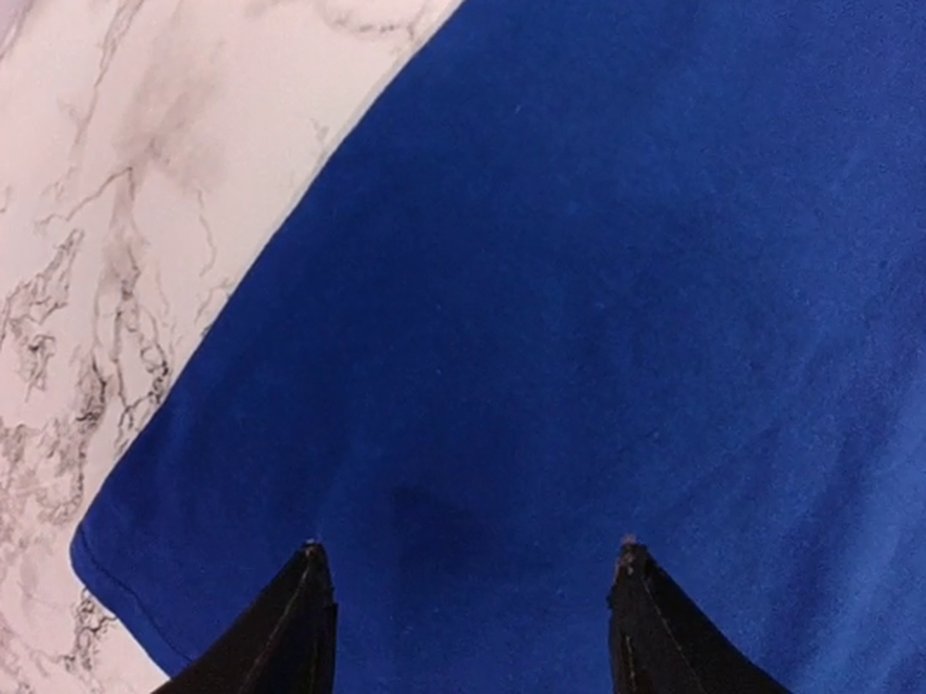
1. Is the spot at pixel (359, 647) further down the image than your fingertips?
yes
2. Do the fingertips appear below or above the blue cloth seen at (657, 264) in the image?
below
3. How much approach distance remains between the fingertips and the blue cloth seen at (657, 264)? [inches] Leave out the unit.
1.8
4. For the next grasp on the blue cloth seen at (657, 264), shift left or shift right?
right
